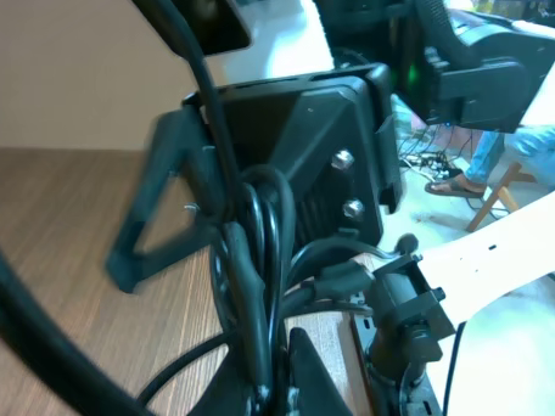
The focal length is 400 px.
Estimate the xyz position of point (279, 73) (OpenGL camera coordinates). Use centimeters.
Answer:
(0.1, 5.6, -16.5)

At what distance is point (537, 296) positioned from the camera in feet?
5.63

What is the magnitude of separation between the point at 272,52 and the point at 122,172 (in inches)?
28.08

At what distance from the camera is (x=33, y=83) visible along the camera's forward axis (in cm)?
77.6

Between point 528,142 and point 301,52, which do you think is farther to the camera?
point 528,142

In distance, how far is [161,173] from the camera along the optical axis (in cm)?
15.1

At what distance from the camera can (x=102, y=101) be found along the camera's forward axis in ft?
2.65

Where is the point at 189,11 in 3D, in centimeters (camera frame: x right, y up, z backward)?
(-3.3, 7.4, -14.8)

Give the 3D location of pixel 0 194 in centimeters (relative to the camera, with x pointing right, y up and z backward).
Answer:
(-51.2, 2.6, -72.0)

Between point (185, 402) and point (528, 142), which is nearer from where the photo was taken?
point (185, 402)

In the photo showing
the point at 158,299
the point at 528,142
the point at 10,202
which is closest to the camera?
the point at 158,299

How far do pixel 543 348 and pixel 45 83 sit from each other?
183.4 centimetres

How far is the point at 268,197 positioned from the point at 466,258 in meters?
0.31

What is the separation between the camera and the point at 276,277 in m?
0.10

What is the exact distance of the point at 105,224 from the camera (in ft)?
2.20

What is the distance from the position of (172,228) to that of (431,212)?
1.76m

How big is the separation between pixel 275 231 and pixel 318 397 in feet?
0.17

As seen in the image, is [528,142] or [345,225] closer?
[345,225]

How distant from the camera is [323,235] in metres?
0.15

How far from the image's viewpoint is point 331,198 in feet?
0.48

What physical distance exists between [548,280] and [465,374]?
0.73 meters

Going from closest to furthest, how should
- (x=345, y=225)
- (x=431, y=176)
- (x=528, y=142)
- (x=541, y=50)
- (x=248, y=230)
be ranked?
(x=248, y=230) < (x=345, y=225) < (x=541, y=50) < (x=528, y=142) < (x=431, y=176)

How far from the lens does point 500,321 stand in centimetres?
160.0
